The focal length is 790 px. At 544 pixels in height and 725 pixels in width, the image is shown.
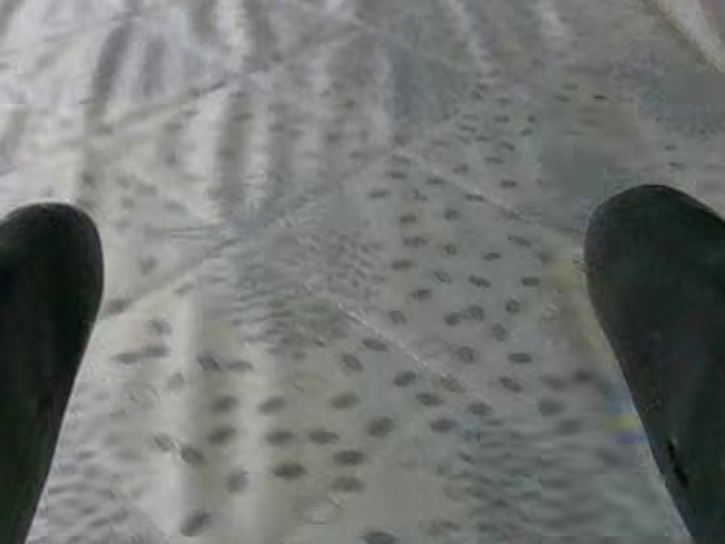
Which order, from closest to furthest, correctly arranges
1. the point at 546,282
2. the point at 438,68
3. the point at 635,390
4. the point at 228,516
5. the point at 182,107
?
the point at 635,390, the point at 228,516, the point at 546,282, the point at 182,107, the point at 438,68

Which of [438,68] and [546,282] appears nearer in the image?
[546,282]

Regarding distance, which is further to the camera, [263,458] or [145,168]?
[145,168]

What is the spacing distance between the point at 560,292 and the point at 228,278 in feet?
0.409

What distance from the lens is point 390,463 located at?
241mm

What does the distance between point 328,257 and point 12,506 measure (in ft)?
0.767

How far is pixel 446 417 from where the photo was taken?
0.255m

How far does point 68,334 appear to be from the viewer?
0.089 metres

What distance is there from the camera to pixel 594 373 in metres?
0.276

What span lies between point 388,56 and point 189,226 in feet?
0.602

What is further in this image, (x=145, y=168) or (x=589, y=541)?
(x=145, y=168)

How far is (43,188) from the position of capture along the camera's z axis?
31.9 cm

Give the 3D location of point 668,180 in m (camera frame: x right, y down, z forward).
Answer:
(0.142, -0.044, 0.378)

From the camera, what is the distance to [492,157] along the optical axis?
37.1 centimetres

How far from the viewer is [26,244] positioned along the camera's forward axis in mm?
80

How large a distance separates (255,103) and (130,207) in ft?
0.332

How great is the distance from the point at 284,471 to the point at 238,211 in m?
0.124

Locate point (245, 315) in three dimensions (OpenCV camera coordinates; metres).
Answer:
(-0.042, 0.015, 0.278)

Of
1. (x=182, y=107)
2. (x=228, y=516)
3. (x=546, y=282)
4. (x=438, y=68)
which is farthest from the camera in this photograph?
(x=438, y=68)

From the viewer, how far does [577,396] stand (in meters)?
0.268

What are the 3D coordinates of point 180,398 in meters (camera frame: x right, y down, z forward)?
(-0.058, 0.040, 0.249)

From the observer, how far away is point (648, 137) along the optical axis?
0.403 metres

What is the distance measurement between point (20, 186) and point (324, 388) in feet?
0.531
